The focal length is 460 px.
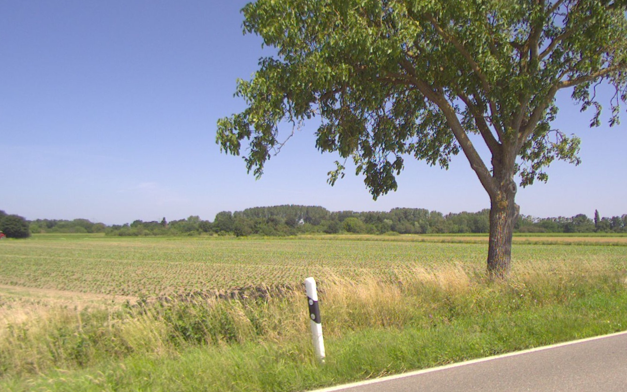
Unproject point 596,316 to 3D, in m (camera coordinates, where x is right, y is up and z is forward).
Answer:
(4.69, -1.91, 7.31)

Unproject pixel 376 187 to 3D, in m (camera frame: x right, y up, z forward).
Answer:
(1.60, 0.20, 11.53)

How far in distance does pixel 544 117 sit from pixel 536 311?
7.46m

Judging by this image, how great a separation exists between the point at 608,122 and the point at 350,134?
25.8 feet

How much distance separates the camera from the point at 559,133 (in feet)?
49.1

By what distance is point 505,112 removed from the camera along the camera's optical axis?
1097 centimetres

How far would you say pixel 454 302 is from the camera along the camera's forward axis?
7.88 meters

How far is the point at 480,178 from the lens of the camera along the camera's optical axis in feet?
37.3

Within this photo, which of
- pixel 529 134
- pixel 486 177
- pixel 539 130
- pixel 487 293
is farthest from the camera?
pixel 539 130

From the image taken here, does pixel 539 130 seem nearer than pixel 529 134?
No

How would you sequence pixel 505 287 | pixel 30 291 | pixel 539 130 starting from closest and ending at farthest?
1. pixel 505 287
2. pixel 539 130
3. pixel 30 291

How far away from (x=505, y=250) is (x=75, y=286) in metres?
16.9

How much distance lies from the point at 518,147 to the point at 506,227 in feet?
9.60

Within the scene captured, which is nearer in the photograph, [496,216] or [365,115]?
[496,216]

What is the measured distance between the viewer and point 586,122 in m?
13.3

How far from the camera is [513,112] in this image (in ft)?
36.3

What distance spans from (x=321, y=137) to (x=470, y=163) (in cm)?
388

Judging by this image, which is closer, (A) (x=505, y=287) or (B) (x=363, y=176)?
(A) (x=505, y=287)

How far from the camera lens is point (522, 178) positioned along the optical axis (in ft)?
46.6

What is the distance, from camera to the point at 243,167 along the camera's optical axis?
33.5 feet

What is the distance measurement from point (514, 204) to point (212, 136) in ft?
24.9

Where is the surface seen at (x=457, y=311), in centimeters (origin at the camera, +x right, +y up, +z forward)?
(255, -196, 793)

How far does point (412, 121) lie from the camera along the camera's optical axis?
17112mm
